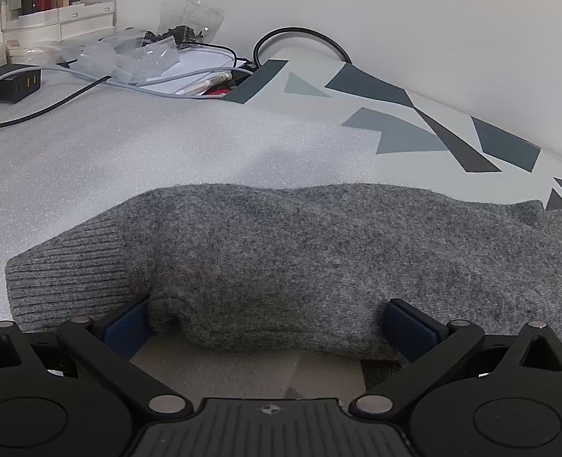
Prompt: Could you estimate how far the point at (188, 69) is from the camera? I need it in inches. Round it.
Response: 17 inches

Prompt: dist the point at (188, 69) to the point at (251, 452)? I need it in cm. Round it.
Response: 47 centimeters

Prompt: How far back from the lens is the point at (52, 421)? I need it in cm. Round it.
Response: 5 centimeters

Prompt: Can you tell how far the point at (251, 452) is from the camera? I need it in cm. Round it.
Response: 5 centimeters

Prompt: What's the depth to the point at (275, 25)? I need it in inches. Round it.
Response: 18 inches

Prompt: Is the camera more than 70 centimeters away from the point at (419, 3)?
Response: No

